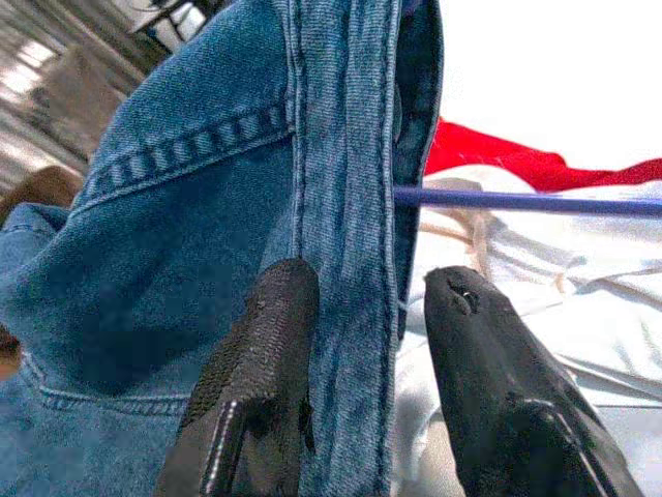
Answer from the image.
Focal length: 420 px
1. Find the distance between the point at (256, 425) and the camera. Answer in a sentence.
The point at (256, 425) appears at a camera distance of 5.9 cm.
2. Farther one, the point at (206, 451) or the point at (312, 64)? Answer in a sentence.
Of the point at (206, 451) and the point at (312, 64), the more distant from the viewpoint is the point at (312, 64).
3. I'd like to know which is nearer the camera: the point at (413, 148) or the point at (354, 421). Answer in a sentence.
The nearer to the camera, of the point at (413, 148) and the point at (354, 421), is the point at (354, 421).
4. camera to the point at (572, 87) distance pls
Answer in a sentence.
The z-distance from the camera to the point at (572, 87) is 26.4 cm.
